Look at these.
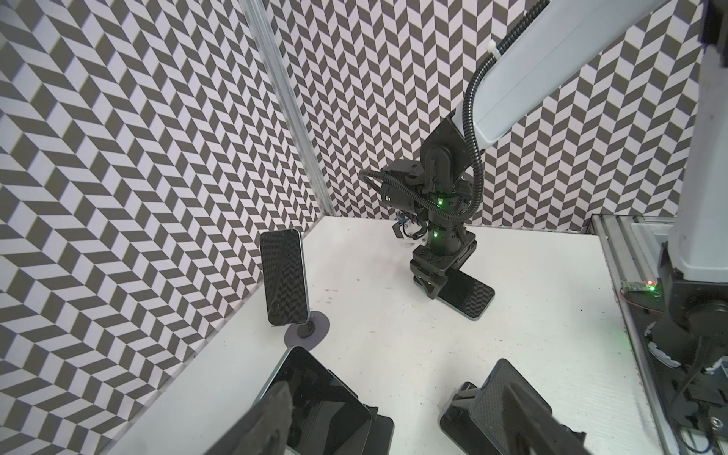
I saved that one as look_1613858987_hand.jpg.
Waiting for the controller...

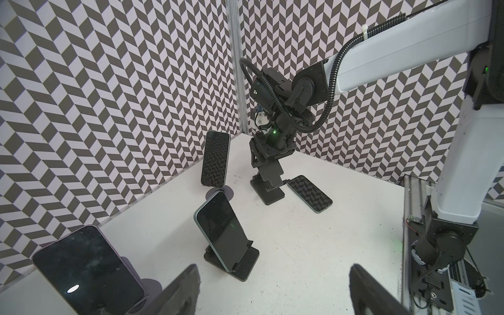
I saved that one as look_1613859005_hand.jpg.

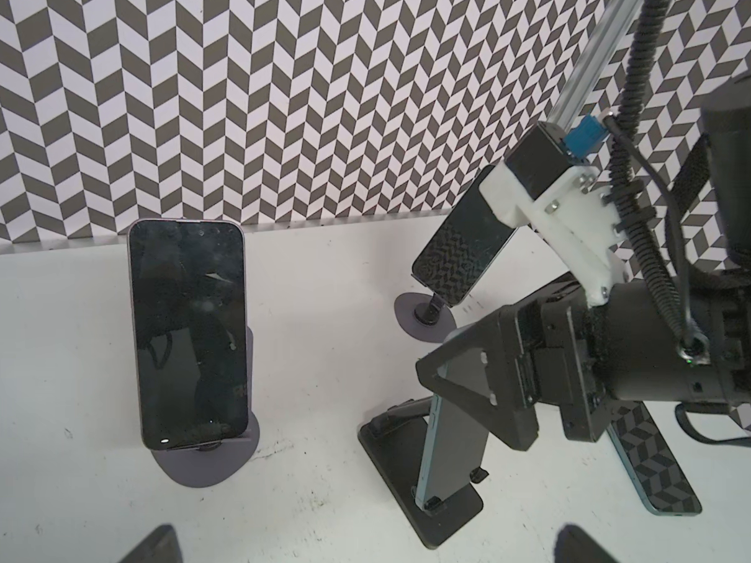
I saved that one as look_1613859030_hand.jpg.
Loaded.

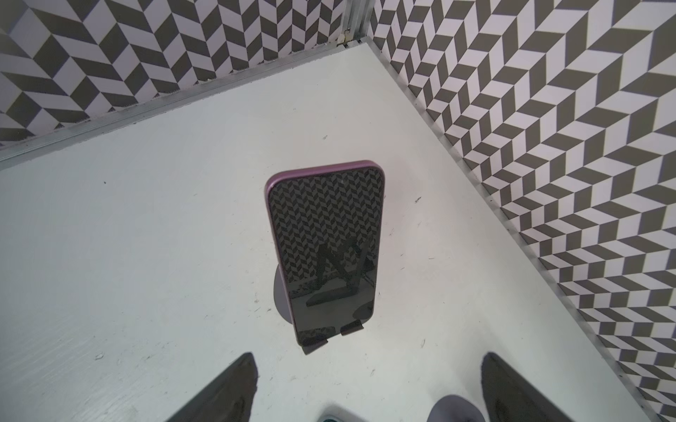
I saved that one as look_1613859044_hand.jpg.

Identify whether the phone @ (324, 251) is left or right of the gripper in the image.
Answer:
left
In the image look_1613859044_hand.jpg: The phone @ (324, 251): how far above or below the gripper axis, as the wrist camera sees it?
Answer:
up by 0.2 inches
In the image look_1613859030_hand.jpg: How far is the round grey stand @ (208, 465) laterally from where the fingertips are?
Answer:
left by 4.7 inches
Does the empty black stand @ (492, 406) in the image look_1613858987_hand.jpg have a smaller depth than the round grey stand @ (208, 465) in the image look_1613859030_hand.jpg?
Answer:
yes
